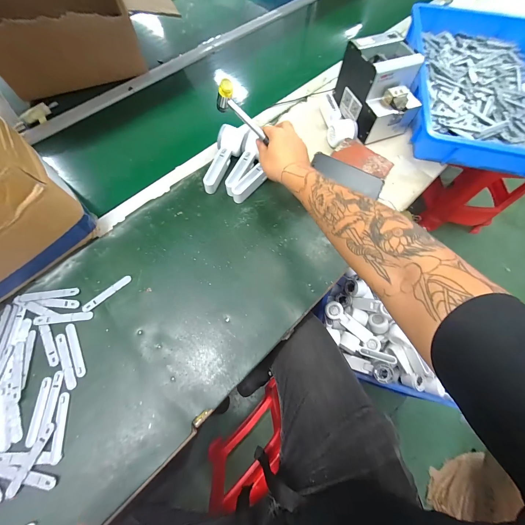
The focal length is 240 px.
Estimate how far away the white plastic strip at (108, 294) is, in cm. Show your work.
Opposite edges: (82, 311), (130, 276)
True size ≈ 11.3 cm
Size in pixels = √((130 - 82)² + (311 - 276)²) = 59 px
Depth = focal length · true size / size in pixels = 240 · 11.3 / 59 = 46.0 cm
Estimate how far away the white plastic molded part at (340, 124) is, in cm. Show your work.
Opposite edges: (325, 94), (346, 140)
True size ≈ 12.8 cm
Size in pixels = √((346 - 325)² + (140 - 94)²) = 51 px
Depth = focal length · true size / size in pixels = 240 · 12.8 / 51 = 60.2 cm
